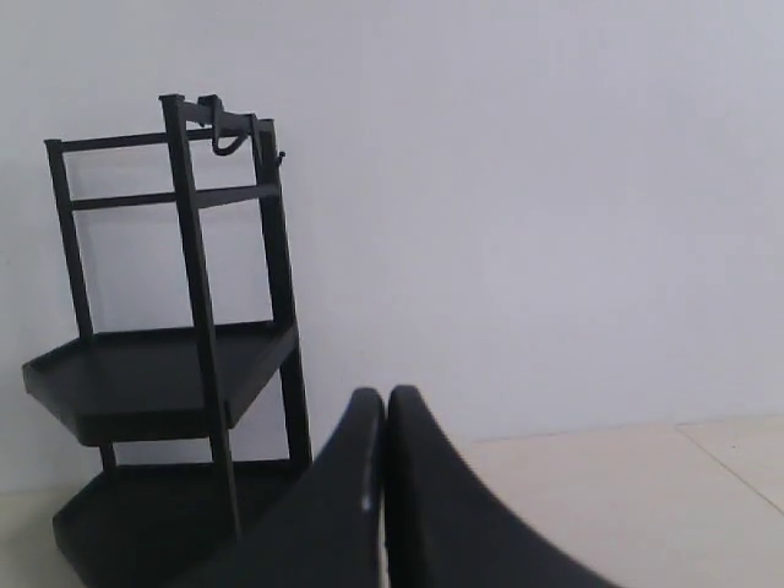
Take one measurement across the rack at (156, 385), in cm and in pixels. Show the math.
Physical size ≈ 23.9 cm
Opposite edges: (52, 350), (297, 327)
Size in pixels = √((297 − 52)² + (350 − 327)²) = 246 px
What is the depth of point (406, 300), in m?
0.674
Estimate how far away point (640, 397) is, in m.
0.708
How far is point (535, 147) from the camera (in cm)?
64.9
